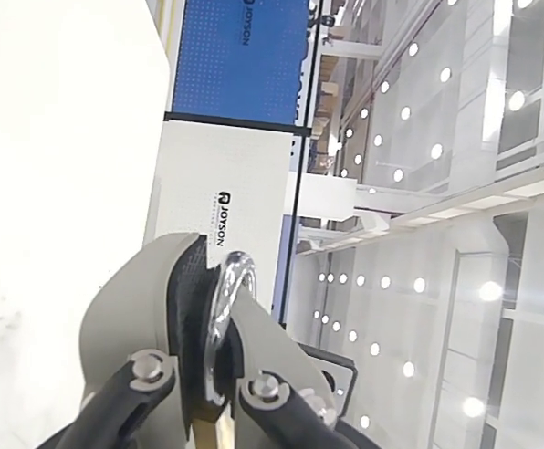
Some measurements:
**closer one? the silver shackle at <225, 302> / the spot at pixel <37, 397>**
silver shackle at <225, 302>

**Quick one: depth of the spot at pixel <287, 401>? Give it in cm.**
8.6

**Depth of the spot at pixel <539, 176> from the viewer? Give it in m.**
4.506

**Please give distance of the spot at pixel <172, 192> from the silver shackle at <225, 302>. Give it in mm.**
3063

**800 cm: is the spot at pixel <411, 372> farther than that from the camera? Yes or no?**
no

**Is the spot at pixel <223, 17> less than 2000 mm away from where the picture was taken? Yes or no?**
no

